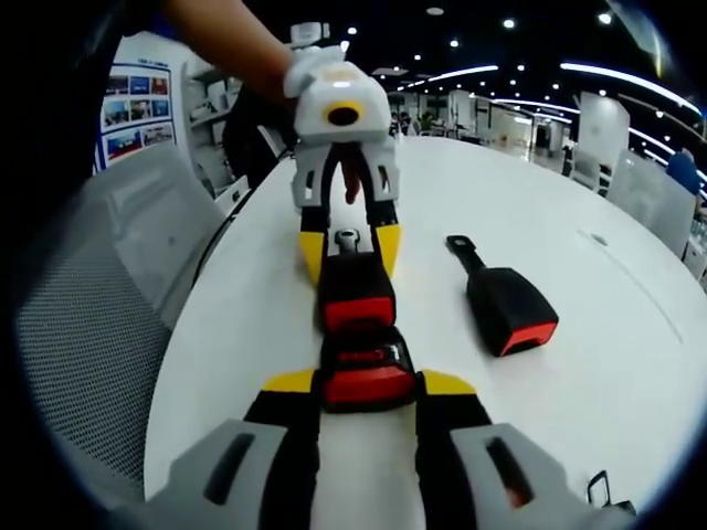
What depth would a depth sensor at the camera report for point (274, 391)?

about 8.1 cm

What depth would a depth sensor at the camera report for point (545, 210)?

about 33.7 cm

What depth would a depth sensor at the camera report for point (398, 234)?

about 19.0 cm

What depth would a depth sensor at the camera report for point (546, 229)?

about 27.4 cm

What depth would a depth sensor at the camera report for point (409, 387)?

about 10.3 cm

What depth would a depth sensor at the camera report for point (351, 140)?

about 17.8 cm

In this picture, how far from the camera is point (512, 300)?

about 13.3 cm

